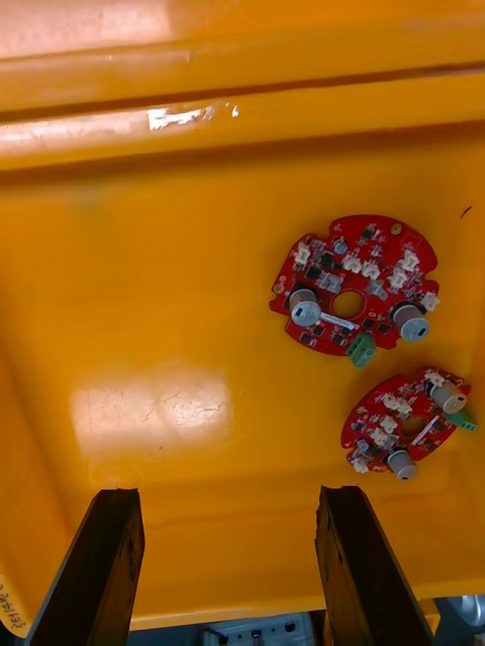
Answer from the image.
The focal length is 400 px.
Operator: Seen from the camera, which is farther off, the spot at pixel <251, 288> or the spot at pixel <329, 468>?
A) the spot at pixel <251, 288>
B) the spot at pixel <329, 468>
Robot: B
Operator: Estimate how far the spot at pixel <220, 610> lies from the spot at pixel <251, 288> in the physical scene.
A) 21.9 cm
B) 10.9 cm
Robot: A
Operator: So how far is the spot at pixel <329, 468> from the spot at pixel <23, 595>?
A) 6.5 cm
B) 39.7 cm
C) 11.8 cm
D) 21.7 cm
Robot: D
Operator: Depth difference? the spot at pixel <220, 610> vs. the spot at pixel <286, 42>.
A) 23.6 cm
B) 13.8 cm
Robot: B
